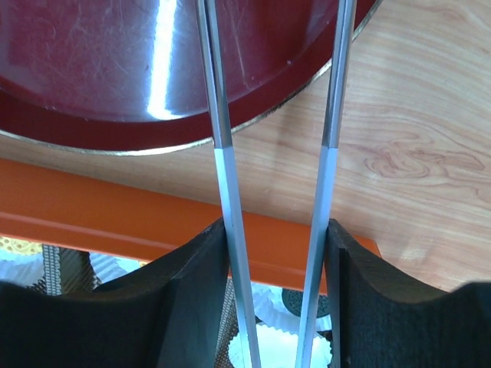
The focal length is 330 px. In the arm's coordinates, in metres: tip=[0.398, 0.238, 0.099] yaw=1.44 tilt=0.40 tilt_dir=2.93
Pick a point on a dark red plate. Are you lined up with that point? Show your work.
Dark red plate: pixel (87, 69)
Where the gripper would land: (278, 161)
Gap right in the image ≈ -0.104 m
Gap up in the image ≈ 0.059 m
Image right, in the arm's axes = (cos(yaw), sin(yaw)) = (cos(1.44), sin(1.44)) = (0.130, 0.991)
Image up, in the arm's axes = (-sin(yaw), cos(yaw)) = (-0.991, 0.130)
Move = gap right * image right + gap up * image up = -0.104 * (0.130, 0.991) + 0.059 * (-0.991, 0.130) = (-0.072, -0.095) m
Target = tip + move = (0.398, 0.238) + (-0.072, -0.095) = (0.326, 0.143) m
Length of the move = sqrt((-0.072)^2 + (-0.095)^2) = 0.119 m
Lined up (within 0.02 m)? 0.119 >= 0.02, so no
